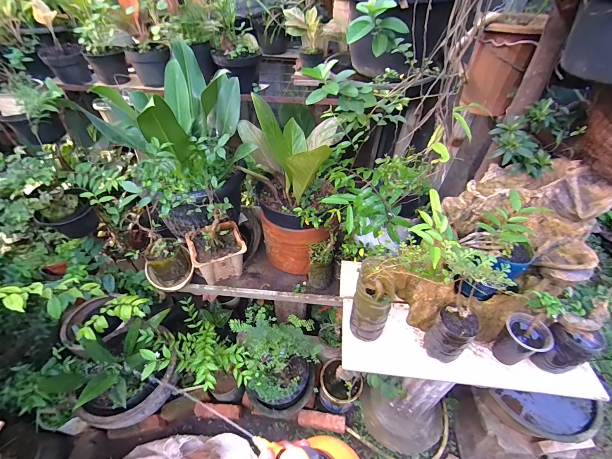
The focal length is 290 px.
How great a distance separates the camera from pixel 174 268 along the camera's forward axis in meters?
0.963

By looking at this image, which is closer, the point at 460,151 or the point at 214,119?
the point at 460,151

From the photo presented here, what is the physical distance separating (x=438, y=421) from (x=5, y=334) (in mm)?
1802

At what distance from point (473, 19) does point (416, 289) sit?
63.1 cm

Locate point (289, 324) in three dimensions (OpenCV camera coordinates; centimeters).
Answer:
(-6.5, 37.0, 110.9)

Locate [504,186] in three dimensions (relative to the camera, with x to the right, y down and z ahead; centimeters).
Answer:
(45.9, -9.9, 66.0)

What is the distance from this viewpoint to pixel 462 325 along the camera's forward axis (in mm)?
613

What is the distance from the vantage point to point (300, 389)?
3.608 feet

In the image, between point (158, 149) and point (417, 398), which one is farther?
point (417, 398)

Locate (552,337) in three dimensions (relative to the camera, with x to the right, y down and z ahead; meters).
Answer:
(0.524, 0.229, 0.606)

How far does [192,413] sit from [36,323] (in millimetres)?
751

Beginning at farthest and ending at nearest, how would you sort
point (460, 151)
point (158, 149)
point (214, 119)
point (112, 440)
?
point (112, 440)
point (214, 119)
point (460, 151)
point (158, 149)

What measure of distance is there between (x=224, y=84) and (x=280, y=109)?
2.968ft

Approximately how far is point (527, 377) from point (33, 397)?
1529 millimetres

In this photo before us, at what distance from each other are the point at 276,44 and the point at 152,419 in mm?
2106

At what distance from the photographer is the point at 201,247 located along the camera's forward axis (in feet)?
3.193

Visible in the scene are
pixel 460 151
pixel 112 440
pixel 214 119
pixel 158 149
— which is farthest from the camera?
pixel 112 440

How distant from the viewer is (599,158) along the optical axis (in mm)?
526

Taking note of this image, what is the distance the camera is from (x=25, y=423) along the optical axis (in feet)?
3.725

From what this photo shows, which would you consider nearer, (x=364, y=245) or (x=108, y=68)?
(x=364, y=245)

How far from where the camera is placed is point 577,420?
89.1cm

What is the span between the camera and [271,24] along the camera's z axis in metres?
1.441

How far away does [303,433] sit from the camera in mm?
1226
